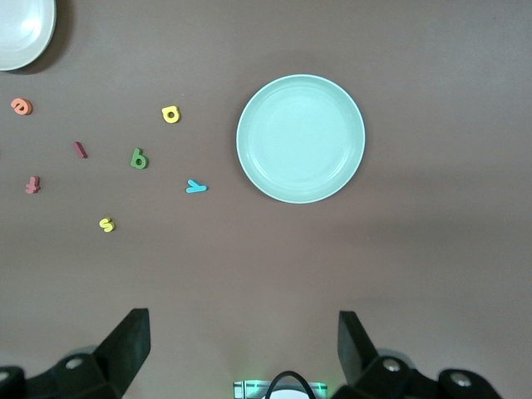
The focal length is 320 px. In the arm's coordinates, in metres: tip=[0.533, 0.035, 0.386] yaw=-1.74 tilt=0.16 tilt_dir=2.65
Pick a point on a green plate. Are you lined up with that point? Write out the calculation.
Green plate: at (299, 139)
Going straight down, the gripper lands at: (271, 174)
Gap right in the image: about 0.046 m
Gap up in the image: about 0.058 m
Image right, in the arm's axes = (cos(yaw), sin(yaw)) = (cos(-1.74), sin(-1.74)) = (-0.168, -0.986)
Image up, in the arm's axes = (-sin(yaw), cos(yaw)) = (0.986, -0.168)
Move = gap right * image right + gap up * image up = 0.046 * (-0.168, -0.986) + 0.058 * (0.986, -0.168) = (0.049, -0.055) m
Goal = tip + move = (0.533, 0.035) + (0.049, -0.055) = (0.582, -0.020) m
Length of the move = sqrt(0.049^2 + (-0.055)^2) = 0.074 m
Lined up (within 0.02 m)? 0.074 >= 0.02, so no
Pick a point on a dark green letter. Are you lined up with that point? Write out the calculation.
Dark green letter: at (140, 158)
Going straight down, the gripper lands at: (271, 174)
Gap right in the image: about -0.220 m
Gap up in the image: about 0.027 m
Image right, in the arm's axes = (cos(yaw), sin(yaw)) = (cos(-1.74), sin(-1.74)) = (-0.168, -0.986)
Image up, in the arm's axes = (-sin(yaw), cos(yaw)) = (0.986, -0.168)
Move = gap right * image right + gap up * image up = -0.220 * (-0.168, -0.986) + 0.027 * (0.986, -0.168) = (0.064, 0.212) m
Goal = tip + move = (0.533, 0.035) + (0.064, 0.212) = (0.597, 0.247) m
Length of the move = sqrt(0.064^2 + 0.212^2) = 0.221 m
Lined up (within 0.02 m)? 0.221 >= 0.02, so no
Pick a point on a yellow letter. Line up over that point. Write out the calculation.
Yellow letter: at (169, 114)
Going straight down, the gripper lands at: (271, 174)
Gap right in the image: about -0.164 m
Gap up in the image: about 0.098 m
Image right, in the arm's axes = (cos(yaw), sin(yaw)) = (cos(-1.74), sin(-1.74)) = (-0.168, -0.986)
Image up, in the arm's axes = (-sin(yaw), cos(yaw)) = (0.986, -0.168)
Move = gap right * image right + gap up * image up = -0.164 * (-0.168, -0.986) + 0.098 * (0.986, -0.168) = (0.124, 0.145) m
Goal = tip + move = (0.533, 0.035) + (0.124, 0.145) = (0.657, 0.180) m
Length of the move = sqrt(0.124^2 + 0.145^2) = 0.191 m
Lined up before the move (within 0.02 m)? 0.191 >= 0.02, so no
